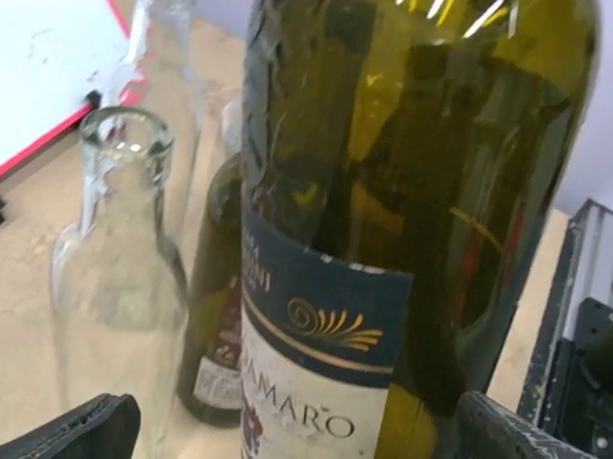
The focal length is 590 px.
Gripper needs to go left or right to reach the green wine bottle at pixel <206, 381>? Left.
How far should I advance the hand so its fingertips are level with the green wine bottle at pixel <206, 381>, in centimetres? 13.5 cm.
